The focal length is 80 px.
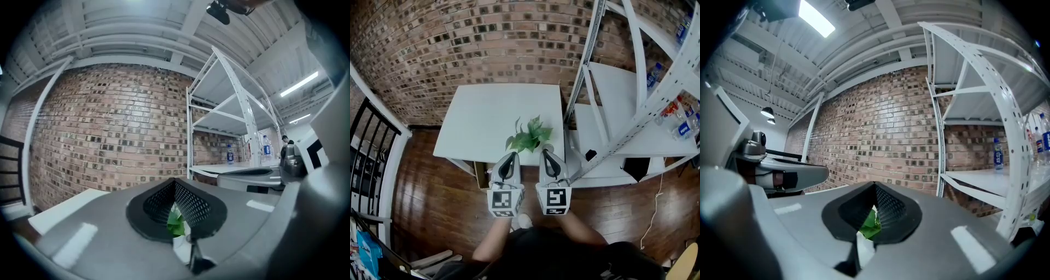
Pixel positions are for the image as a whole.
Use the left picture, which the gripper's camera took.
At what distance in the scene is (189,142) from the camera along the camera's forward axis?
0.805m

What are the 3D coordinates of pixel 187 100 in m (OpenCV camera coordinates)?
(0.144, -0.460, 0.940)

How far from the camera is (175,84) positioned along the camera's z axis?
1.007 metres

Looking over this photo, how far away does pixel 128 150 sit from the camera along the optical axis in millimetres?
672

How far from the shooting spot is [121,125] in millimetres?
695

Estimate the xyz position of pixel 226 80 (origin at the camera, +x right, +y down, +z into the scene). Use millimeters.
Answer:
(535, -622, 681)

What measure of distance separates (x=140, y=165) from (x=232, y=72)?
959mm

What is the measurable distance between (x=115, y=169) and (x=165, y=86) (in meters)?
1.071

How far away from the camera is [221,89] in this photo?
0.832 meters

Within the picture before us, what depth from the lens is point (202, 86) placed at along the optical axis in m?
0.823

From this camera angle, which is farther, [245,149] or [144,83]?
[245,149]

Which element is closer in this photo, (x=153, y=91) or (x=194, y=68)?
(x=153, y=91)

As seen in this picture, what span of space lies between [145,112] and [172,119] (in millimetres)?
292

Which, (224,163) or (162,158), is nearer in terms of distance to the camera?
(162,158)

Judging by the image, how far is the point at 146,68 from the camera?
3.063ft

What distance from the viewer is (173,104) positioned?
36.19 inches

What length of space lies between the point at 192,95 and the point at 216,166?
0.876 meters

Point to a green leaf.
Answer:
(175, 224)
